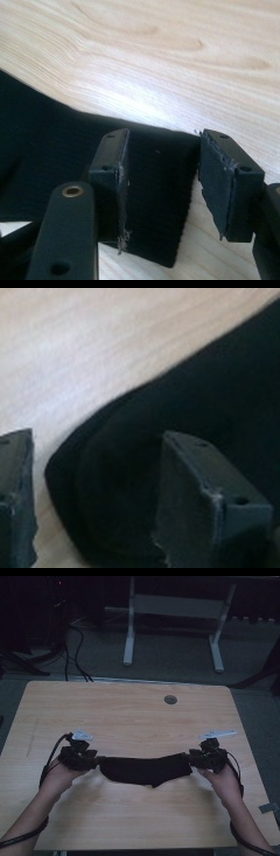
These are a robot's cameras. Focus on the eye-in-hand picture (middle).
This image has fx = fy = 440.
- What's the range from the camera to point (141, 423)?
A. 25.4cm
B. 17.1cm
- B
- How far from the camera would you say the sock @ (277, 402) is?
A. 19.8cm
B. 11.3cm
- A
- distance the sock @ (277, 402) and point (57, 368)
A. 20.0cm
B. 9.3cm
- B
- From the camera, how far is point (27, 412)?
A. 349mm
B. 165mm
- B
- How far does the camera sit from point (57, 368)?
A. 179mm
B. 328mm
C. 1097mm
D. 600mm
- A
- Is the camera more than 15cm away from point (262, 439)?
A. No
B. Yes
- B
